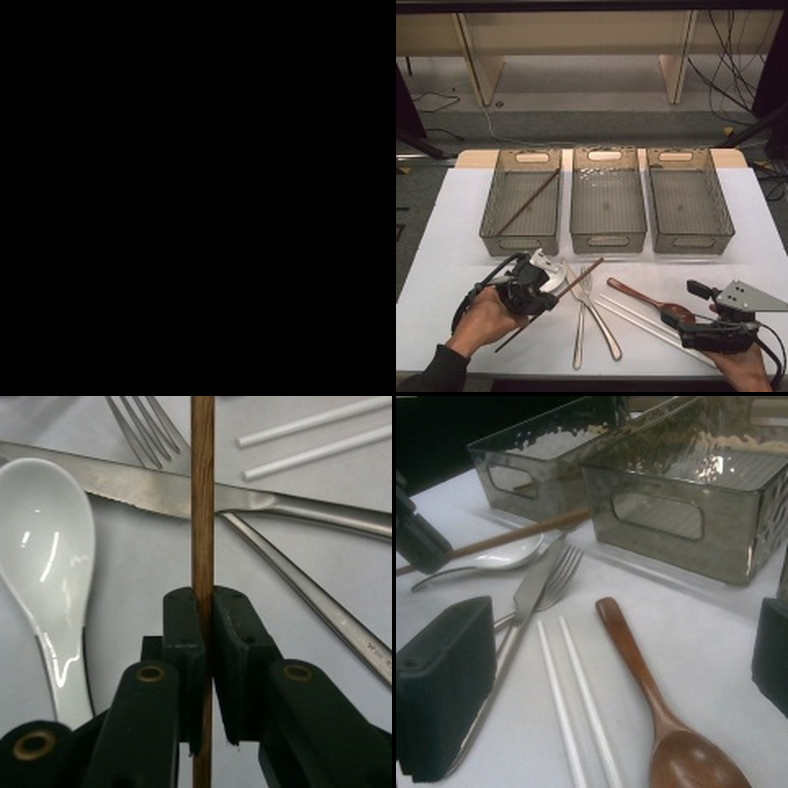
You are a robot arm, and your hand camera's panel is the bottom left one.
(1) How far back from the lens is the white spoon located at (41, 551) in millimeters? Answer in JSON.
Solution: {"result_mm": 141}
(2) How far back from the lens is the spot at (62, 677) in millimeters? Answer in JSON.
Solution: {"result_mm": 130}
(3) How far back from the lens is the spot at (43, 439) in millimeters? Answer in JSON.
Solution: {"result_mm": 158}
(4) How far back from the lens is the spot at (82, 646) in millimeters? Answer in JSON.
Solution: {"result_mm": 134}
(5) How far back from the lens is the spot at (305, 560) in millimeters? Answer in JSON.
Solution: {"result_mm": 165}
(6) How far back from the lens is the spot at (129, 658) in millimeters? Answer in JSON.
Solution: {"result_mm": 147}
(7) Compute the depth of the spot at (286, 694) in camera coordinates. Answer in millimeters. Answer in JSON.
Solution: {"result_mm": 64}
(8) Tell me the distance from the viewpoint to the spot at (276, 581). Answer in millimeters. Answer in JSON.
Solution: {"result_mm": 161}
